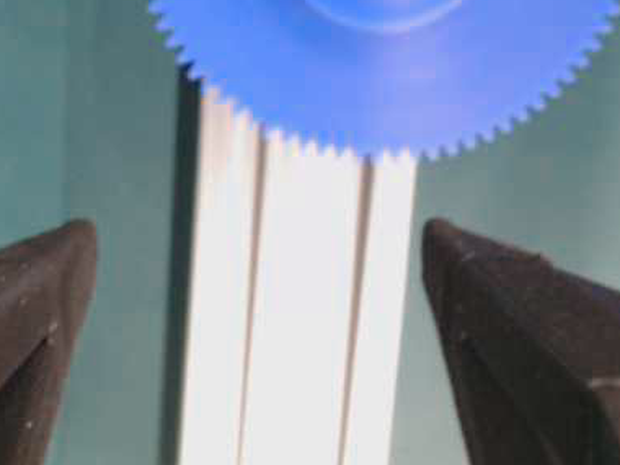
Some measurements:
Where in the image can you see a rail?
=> (287, 354)
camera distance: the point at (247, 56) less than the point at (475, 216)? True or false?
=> True.
